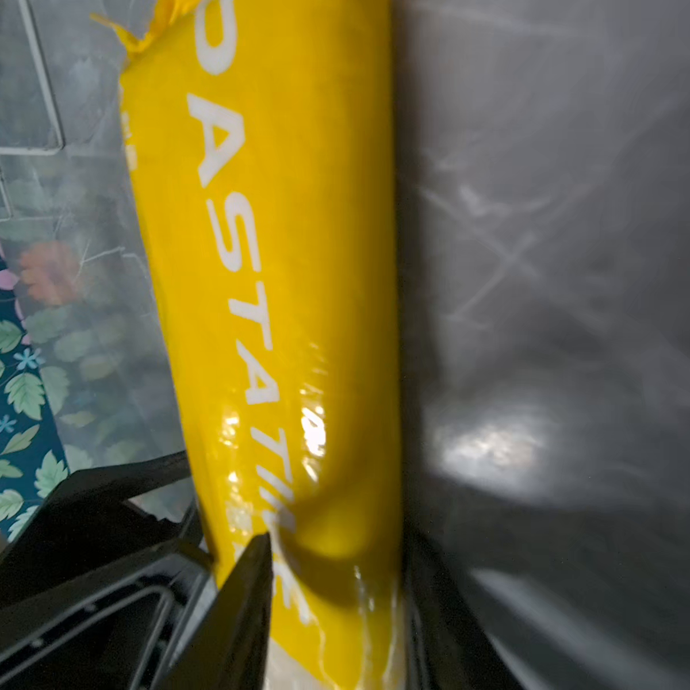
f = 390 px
Input: Exercise: find the lateral displacement from the fingertips to the yellow pack. Answer in meters.
Output: About 0.012 m left.
Input: From the tips of the fingers, how far forward along the approach axis is the yellow pack in meters?
Output: Something like 0.011 m.
Input: Vertically, in the gripper's view, how far is the yellow pack from the jaws' center line in meters?
Output: Go 0.086 m up.
